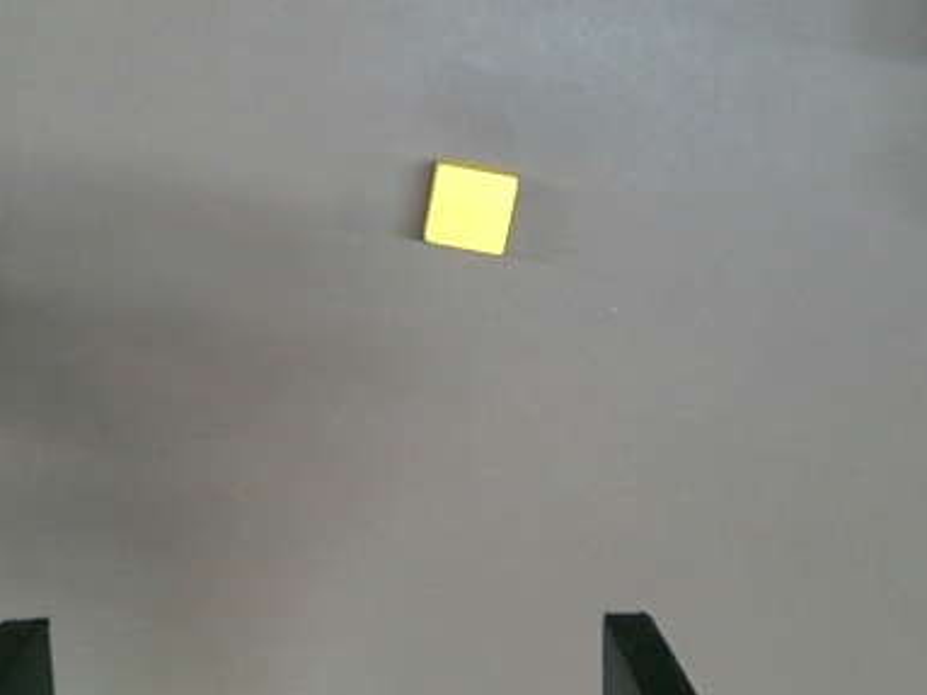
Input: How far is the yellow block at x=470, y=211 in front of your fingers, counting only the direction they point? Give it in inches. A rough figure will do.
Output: 17
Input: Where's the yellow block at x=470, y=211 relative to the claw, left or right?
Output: right
